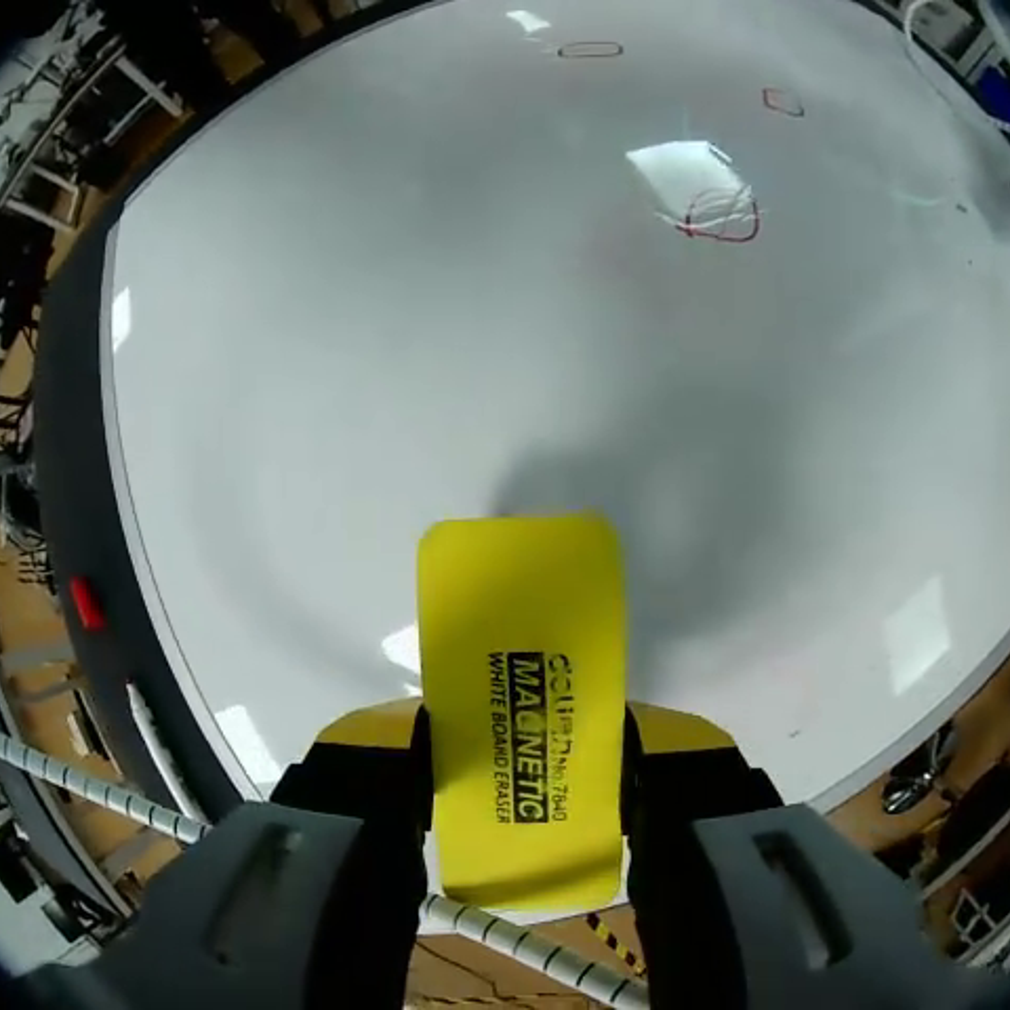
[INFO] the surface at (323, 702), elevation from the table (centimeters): 0
